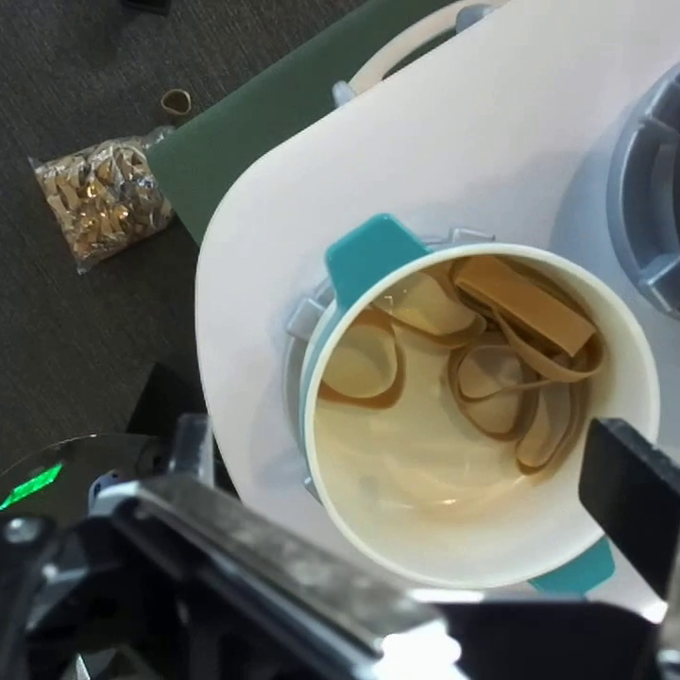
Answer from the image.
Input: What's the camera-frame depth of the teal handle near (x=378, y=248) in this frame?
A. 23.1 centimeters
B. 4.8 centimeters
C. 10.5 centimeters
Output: A.
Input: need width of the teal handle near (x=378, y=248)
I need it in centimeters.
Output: 1.9 centimeters
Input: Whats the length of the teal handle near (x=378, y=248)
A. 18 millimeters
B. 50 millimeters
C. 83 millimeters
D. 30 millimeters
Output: D.
